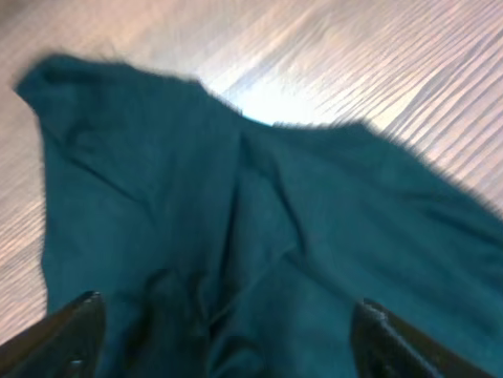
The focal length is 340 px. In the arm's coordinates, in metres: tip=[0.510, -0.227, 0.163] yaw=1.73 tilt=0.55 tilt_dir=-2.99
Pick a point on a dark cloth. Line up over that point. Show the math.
Dark cloth: at (235, 224)
Spot straight below the gripper: (229, 255)
Offset right in the picture ≈ 0.005 m
Offset up in the picture ≈ 0.024 m
Picture right, in the arm's axes = (cos(yaw), sin(yaw)) = (cos(1.73), sin(1.73)) = (-0.159, 0.987)
Picture up, in the arm's axes = (-sin(yaw), cos(yaw)) = (-0.987, -0.159)
Move = offset right · picture right + offset up · picture up = 0.005 · (-0.159, 0.987) + 0.024 · (-0.987, -0.159) = (-0.024, 0.001) m
Target = tip + move = (0.510, -0.227) + (-0.024, 0.001) = (0.486, -0.226) m
Length of the move = √((-0.024)² + 0.001²) = 0.024 m
Lined up to begin with (within 0.02 m)? 0.024 ≥ 0.02, so no
